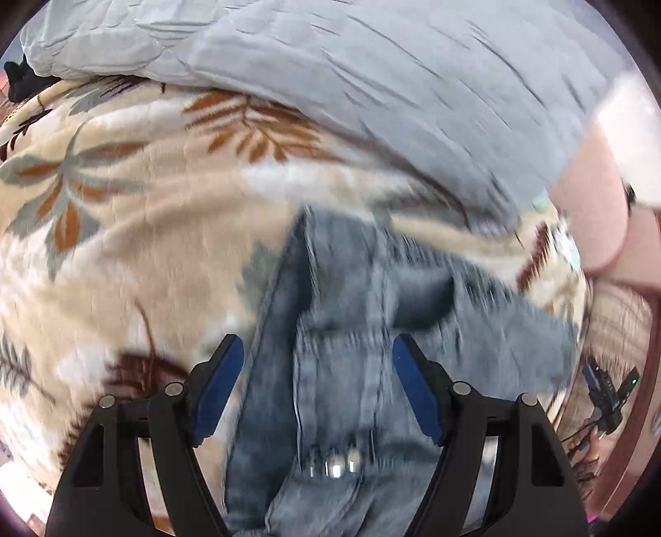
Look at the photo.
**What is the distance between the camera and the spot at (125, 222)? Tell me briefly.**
About 132 mm from the camera.

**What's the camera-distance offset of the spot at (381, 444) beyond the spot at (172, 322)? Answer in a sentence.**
The spot at (381, 444) is 23 mm farther back.

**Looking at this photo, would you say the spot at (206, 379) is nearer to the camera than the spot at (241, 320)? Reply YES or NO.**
YES

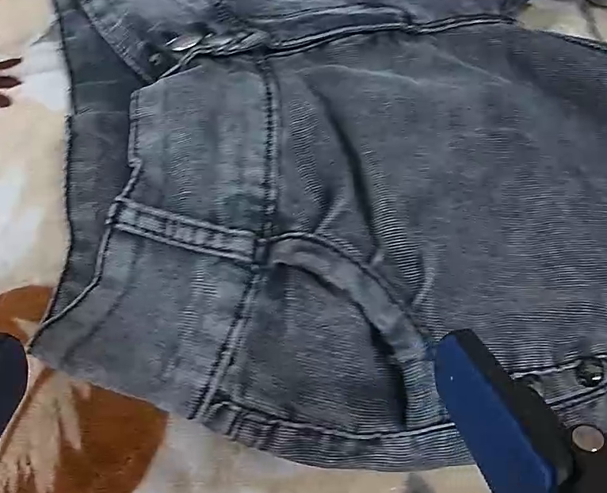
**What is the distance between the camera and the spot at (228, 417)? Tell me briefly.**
About 164 mm from the camera.

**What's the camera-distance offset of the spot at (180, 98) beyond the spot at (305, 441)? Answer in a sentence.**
The spot at (180, 98) is 39 mm farther back.

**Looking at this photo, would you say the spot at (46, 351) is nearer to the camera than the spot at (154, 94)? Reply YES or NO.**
YES

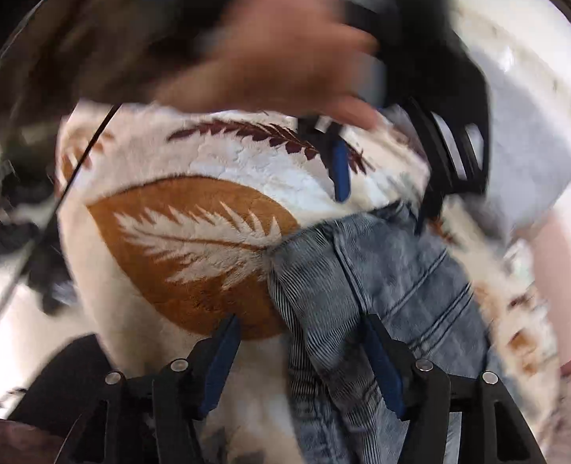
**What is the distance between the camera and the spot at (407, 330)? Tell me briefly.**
About 134 mm from the camera.

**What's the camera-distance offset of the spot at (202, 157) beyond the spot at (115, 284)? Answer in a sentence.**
The spot at (202, 157) is 70 mm farther back.

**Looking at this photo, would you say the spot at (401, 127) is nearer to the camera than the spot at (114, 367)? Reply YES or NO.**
NO

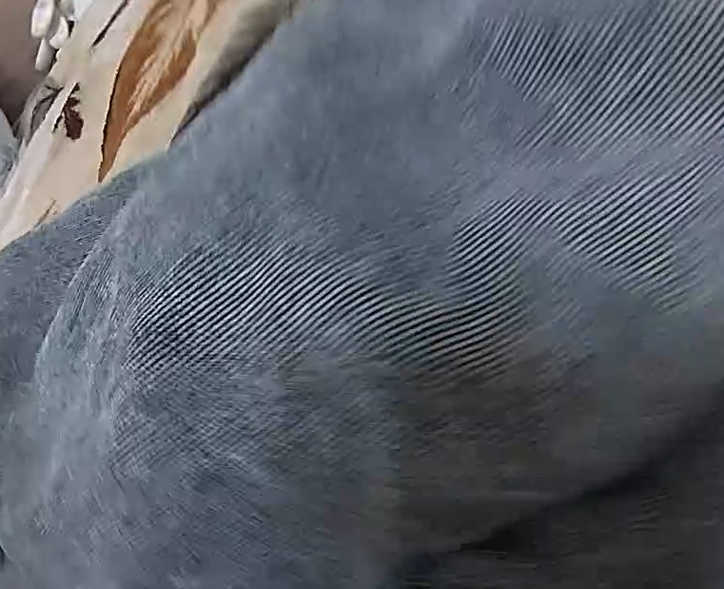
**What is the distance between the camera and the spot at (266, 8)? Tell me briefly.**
About 254 mm from the camera.

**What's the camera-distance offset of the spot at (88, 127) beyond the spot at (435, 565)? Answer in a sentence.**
The spot at (88, 127) is 241 mm farther back.

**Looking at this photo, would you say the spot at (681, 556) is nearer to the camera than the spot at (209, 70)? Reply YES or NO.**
YES

